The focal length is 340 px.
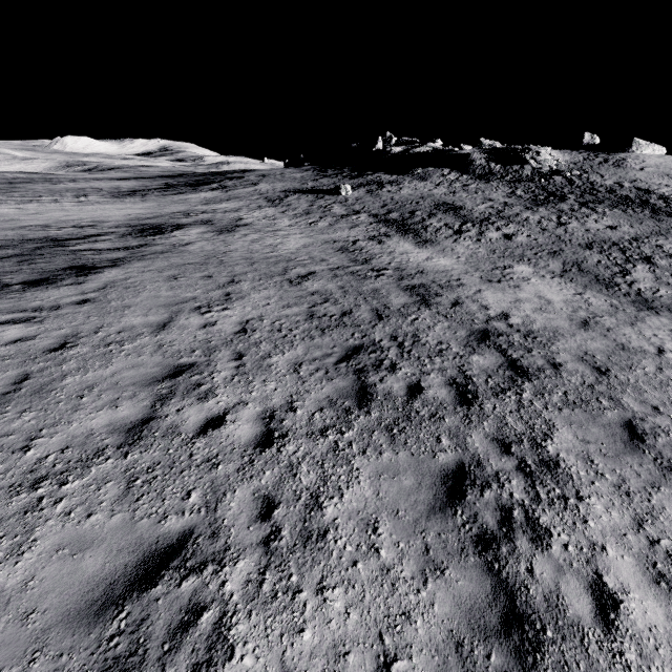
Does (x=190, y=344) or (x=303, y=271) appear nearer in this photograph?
(x=190, y=344)

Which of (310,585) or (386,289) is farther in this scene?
(386,289)

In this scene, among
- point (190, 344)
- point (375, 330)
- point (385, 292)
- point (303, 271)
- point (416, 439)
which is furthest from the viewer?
point (303, 271)

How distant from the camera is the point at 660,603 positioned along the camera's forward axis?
390 cm

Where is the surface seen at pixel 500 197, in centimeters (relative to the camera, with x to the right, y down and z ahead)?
(1577, -1325, 3225)

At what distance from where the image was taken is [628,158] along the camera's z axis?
4459 cm

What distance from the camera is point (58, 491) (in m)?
4.52

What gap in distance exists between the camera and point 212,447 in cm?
545

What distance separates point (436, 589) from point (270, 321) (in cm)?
747

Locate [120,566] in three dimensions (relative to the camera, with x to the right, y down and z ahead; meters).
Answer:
(-2.41, 2.58, 3.76)

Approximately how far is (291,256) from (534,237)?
15895mm

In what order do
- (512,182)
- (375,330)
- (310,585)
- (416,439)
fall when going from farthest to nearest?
(512,182), (375,330), (416,439), (310,585)

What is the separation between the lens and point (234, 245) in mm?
17500

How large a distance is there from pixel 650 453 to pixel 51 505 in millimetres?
9489

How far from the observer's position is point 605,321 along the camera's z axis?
11.5 metres

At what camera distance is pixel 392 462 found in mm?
5484

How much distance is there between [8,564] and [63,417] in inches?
102

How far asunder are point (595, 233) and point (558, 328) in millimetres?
16056

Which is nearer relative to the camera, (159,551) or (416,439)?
(159,551)

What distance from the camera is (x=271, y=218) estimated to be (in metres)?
25.4

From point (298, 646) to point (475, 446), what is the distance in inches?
156

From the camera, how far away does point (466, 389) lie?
24.2 feet

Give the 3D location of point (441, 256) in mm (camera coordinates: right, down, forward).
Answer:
(5707, -4287, 18172)
